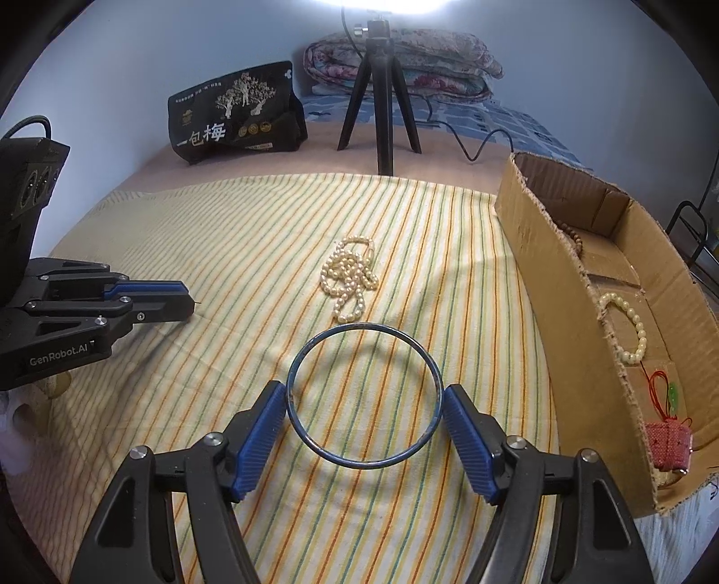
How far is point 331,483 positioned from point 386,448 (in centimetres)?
2.9

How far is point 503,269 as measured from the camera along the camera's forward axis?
6.87 inches

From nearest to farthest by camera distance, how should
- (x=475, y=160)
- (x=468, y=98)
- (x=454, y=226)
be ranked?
(x=454, y=226) → (x=475, y=160) → (x=468, y=98)

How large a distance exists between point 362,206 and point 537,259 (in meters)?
0.147

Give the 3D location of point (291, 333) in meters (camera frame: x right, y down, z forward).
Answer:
(-0.038, 0.012, 0.147)

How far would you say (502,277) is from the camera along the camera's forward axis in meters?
0.171

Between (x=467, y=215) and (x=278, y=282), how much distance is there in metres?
0.165

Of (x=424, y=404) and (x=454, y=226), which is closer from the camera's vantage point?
(x=424, y=404)

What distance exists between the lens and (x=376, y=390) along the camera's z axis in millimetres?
127

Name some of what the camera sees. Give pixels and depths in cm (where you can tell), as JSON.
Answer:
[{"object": "black tripod", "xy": [382, 103], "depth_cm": 23.5}, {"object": "pearl bracelet", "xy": [633, 328]}, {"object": "cable", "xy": [479, 148]}, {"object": "thin blue metal bangle", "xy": [365, 328]}, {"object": "black printed bag", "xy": [234, 121], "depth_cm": 30.1}, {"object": "red pouch", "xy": [669, 445]}]

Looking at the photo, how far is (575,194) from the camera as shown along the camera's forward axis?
7.39 inches

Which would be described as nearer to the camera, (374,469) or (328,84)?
(374,469)

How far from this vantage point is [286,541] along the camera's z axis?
3.28 inches

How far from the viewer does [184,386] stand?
0.126 meters

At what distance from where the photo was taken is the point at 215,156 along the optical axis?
35.8 cm

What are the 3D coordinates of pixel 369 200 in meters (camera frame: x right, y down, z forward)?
(0.007, -0.099, 0.232)

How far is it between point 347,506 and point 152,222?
0.330 meters

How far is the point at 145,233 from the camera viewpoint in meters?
0.224
